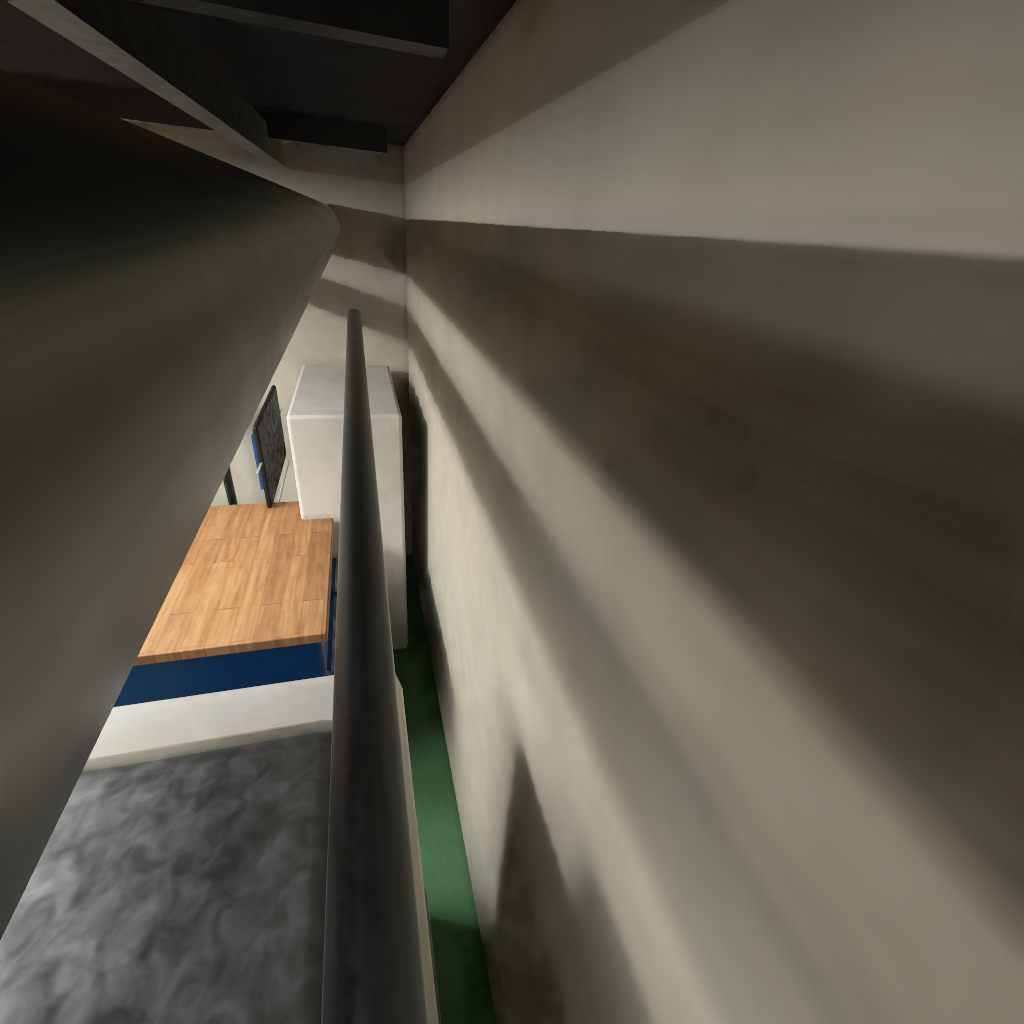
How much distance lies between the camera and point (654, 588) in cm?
86.3

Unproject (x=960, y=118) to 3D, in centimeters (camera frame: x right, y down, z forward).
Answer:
(35.4, -31.0, 39.0)

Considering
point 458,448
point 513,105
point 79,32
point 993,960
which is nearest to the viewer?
point 993,960

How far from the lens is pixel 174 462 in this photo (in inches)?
9.91

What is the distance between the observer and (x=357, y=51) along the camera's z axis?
6.151 ft

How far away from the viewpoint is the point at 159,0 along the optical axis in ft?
3.707

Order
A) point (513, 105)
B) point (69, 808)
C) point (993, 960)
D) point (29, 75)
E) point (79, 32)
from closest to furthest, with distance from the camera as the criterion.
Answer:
point (993, 960) < point (69, 808) < point (79, 32) < point (513, 105) < point (29, 75)

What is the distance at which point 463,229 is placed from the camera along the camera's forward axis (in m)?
2.156

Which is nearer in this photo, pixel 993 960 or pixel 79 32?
pixel 993 960

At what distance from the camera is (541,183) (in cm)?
124.8

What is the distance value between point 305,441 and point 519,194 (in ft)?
8.822

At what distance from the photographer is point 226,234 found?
478 millimetres

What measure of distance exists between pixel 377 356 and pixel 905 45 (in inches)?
195.67

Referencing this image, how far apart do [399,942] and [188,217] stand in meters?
0.800

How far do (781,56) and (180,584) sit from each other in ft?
11.961

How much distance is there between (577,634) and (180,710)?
125.8 centimetres

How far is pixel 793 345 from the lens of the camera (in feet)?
1.817

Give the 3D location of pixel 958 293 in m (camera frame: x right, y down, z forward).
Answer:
(0.360, -0.176, 0.399)

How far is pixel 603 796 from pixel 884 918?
696mm

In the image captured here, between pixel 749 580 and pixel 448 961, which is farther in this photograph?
pixel 448 961

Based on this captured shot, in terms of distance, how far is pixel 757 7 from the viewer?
0.571 metres

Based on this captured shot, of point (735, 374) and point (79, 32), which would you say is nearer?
point (735, 374)

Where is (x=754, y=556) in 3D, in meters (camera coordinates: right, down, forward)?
(0.310, 0.057, 0.631)
